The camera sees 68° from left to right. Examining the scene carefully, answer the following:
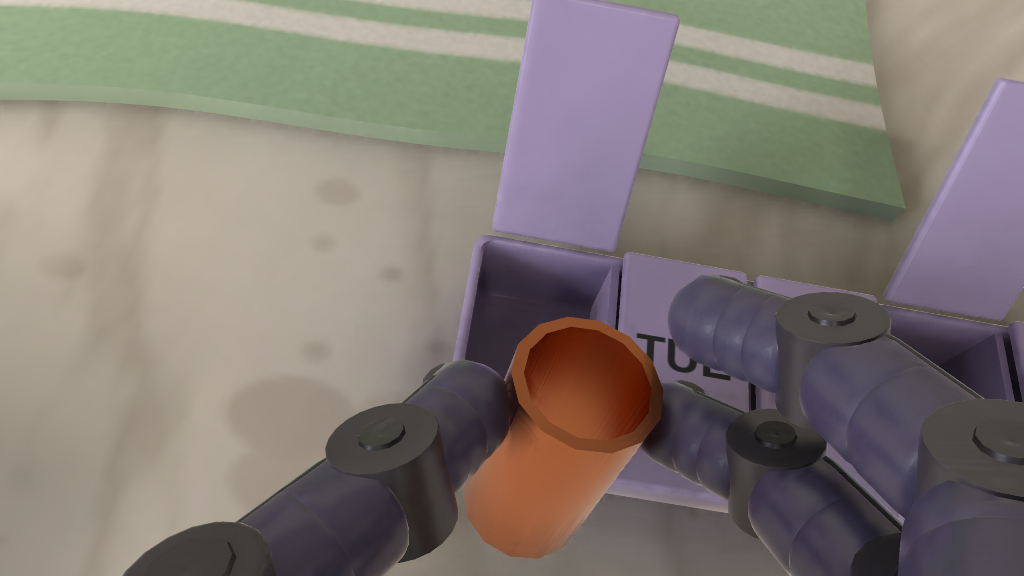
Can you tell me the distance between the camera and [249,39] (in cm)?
19.6

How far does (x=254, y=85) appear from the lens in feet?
0.621

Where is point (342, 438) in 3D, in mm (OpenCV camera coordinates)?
(-18, 16, 80)

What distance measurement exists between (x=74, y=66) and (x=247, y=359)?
89 millimetres

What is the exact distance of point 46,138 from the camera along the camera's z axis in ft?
0.598

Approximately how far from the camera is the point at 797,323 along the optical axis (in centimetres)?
7.4

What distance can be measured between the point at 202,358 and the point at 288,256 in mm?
30

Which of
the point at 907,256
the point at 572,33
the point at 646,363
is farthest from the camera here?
the point at 907,256

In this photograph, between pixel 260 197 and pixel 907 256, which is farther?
pixel 260 197

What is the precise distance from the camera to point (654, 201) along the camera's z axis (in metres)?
0.195

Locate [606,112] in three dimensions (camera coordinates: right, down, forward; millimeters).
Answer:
(18, -33, 140)

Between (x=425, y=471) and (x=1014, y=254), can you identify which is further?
(x=1014, y=254)

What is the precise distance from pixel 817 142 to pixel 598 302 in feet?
0.276

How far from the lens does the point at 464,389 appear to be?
8.7 centimetres

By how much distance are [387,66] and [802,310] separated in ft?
0.487

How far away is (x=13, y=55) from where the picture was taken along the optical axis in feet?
0.606

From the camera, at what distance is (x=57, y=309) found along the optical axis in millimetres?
163

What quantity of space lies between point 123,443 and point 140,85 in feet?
0.290

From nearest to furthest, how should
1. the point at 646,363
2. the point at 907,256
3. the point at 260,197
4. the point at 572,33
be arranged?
the point at 646,363, the point at 572,33, the point at 907,256, the point at 260,197

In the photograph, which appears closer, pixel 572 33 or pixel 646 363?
pixel 646 363

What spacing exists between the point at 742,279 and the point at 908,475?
0.326 feet

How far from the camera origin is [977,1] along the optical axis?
24.7cm

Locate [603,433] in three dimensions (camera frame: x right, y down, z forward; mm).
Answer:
(13, 20, 106)
